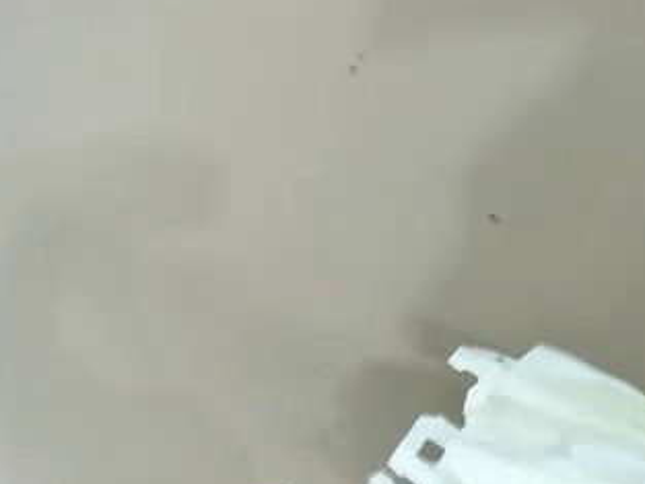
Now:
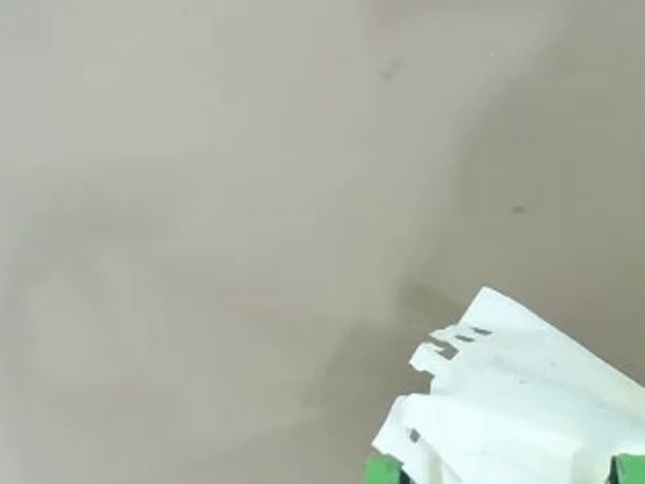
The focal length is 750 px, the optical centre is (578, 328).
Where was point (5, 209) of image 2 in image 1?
out of view
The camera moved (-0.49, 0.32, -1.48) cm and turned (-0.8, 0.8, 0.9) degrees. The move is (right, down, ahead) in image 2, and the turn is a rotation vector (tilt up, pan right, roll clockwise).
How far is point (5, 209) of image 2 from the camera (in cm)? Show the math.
Same point in image 1: out of view, so can't triangulate
Estimated depth: about 14.6 cm
